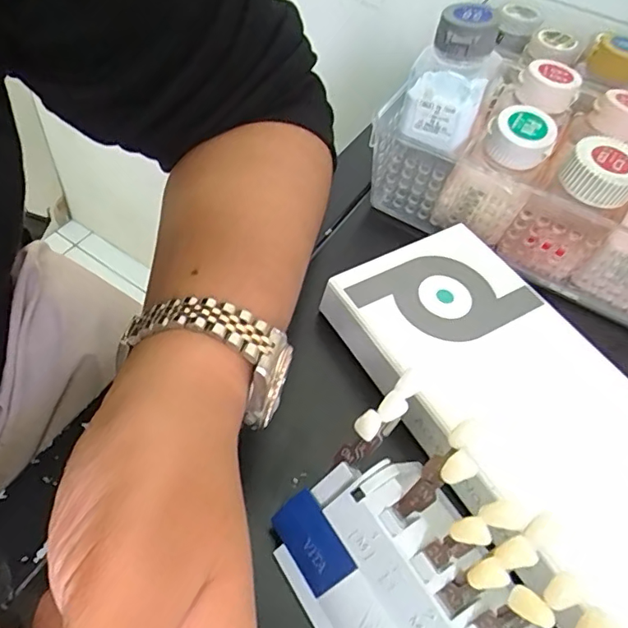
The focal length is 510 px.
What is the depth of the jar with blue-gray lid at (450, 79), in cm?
27.2
